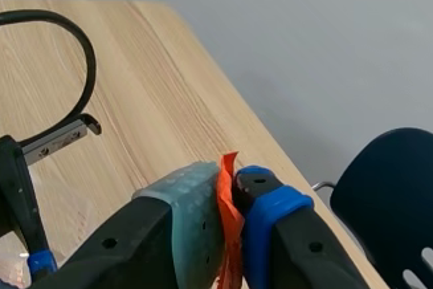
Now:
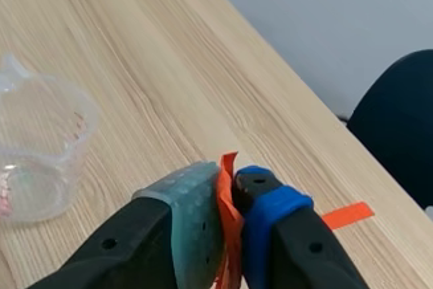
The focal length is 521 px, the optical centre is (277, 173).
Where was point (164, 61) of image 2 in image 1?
[164, 142]
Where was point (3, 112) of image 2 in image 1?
hidden
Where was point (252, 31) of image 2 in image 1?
[246, 107]
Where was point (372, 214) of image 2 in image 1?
out of view
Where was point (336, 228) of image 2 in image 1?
out of view
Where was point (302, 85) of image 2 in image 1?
[288, 160]
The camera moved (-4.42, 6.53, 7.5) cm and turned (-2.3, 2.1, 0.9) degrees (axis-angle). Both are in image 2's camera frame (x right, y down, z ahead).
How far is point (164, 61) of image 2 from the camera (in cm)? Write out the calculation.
Match in image 1: (164, 142)
Lens distortion: small
Corrected for the turn = (164, 142) rotated by (2.3, -2.1, -0.9) degrees = (143, 123)
Shift in y = 123 - 61 = 62 px
Pixels from centre = 123 - 173 = -50 px
Depth = (focal length * move down - pixels from centre * move ahead) / shift = (521 * 6.53 - (-50) * 7.5) / 62 = (3402.13 - (-375)) / 62 = 3777.13 / 62 = 60.9 cm
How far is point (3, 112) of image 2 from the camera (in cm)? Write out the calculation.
Match in image 1: hidden, so can't triangulate
Estimated depth ≈ 39.9 cm
